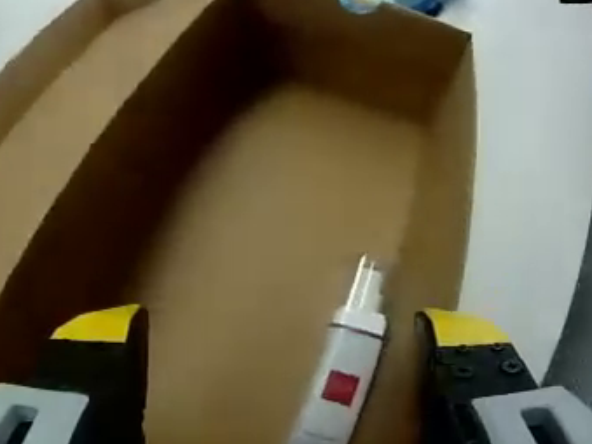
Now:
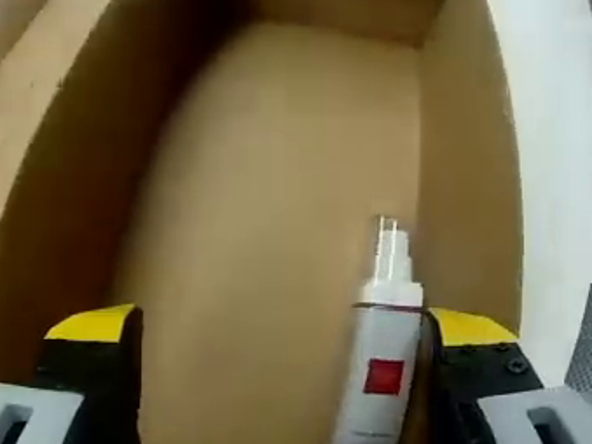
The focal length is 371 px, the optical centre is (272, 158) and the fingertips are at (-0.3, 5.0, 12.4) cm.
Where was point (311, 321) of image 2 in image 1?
[290, 335]
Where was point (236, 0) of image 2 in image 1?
[274, 58]
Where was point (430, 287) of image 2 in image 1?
[392, 320]
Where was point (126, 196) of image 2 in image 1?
[154, 212]
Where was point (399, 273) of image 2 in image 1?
[368, 305]
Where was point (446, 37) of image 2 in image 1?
[443, 117]
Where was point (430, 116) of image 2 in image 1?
[420, 185]
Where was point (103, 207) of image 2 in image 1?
[135, 216]
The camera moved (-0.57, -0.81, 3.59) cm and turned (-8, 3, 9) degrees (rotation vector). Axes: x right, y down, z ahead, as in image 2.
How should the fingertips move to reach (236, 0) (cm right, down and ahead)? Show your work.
Match in image 1: (274, 58)
Lens distortion: small
Without the rotation = (274, 58) rotated by (8, -3, -9) degrees = (234, 2)
Disparity in x = 234 - 236 = -2 px, too small to triangulate
Depth by eye ~ 22.0 cm
Right of the camera ~ -2.3 cm
Down from the camera ~ -10.0 cm
From the fingertips = (right, down, depth) - fingertips = (-2.3, -10.0, 22.0) - (-0.3, 5.0, 12.4) = (-2.0, -15.0, 9.6) cm
If I closed now, would that point be between the fingertips? no
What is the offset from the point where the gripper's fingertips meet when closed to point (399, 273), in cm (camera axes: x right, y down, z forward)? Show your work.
Match in image 1: (368, 305)
Lens distortion: large, but it mostly cancels out here
Without the rotation = (368, 305) rotated by (8, -3, -9) degrees = (361, 232)
Disparity in y = 232 - 273 = -41 px
Pixels from centre = 232 - 158 = 74 px
Depth = (focal length * move down - pixels from centre * move ahead) / disparity = (371 * (-0.81) - 74 * 3.59) / (-41) = (-300.51 - 265.66) / (-41) = -566.17 / (-41) = 13.8 cm
Right of the camera ~ 5.1 cm
Down from the camera ~ 4.6 cm
From the fingertips = (right, down, depth) - fingertips = (5.1, 4.6, 13.8) - (-0.3, 5.0, 12.4) = (5.4, -0.4, 1.4) cm
If I closed now, would that point be between the fingertips? no
